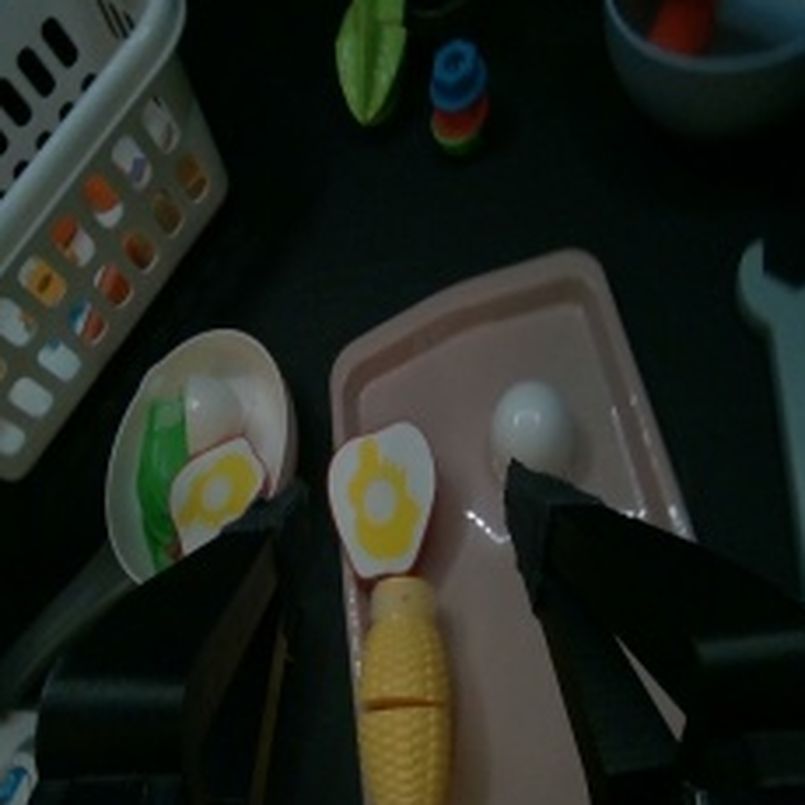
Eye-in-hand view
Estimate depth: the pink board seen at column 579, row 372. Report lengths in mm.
267 mm
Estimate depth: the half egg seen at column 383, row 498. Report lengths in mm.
263 mm
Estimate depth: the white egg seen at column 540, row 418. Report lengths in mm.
242 mm
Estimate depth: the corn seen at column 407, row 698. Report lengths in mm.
220 mm
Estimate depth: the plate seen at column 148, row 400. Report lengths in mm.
333 mm
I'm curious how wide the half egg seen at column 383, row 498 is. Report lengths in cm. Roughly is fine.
5 cm
